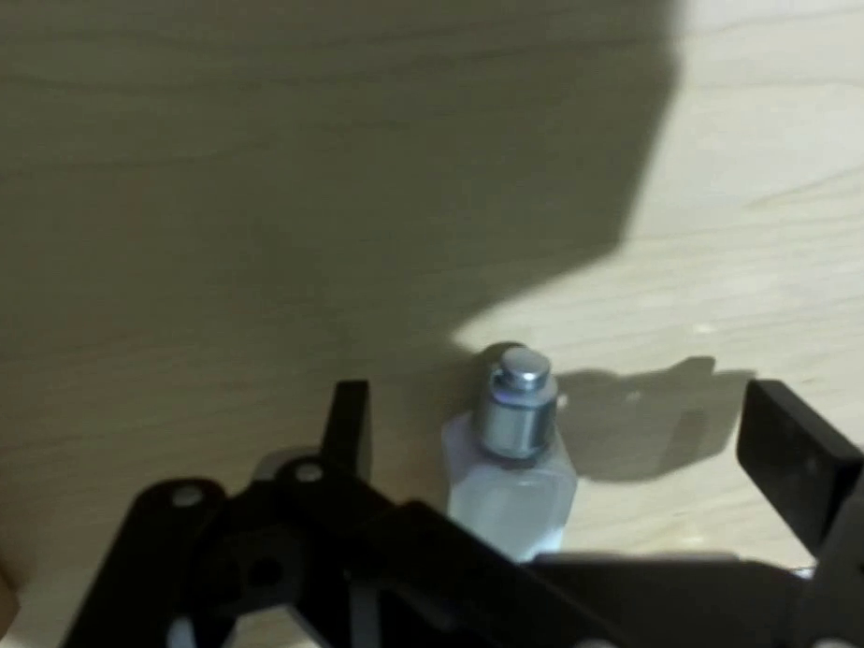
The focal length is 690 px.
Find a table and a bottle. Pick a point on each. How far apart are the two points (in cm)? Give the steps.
Table: at (838, 234), depth ≈ 15.8 cm
Bottle: at (515, 468), depth ≈ 15.7 cm
Offset across the image ≈ 9.1 cm
Depth offset = 15.8 - 15.7 = 0.1 cm
Total distance = √(offset across the image² + depth offset²) = √(9.1² + 0.1²) = 9.1 cm
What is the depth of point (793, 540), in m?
0.228
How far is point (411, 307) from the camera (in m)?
0.153
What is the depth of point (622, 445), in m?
0.190
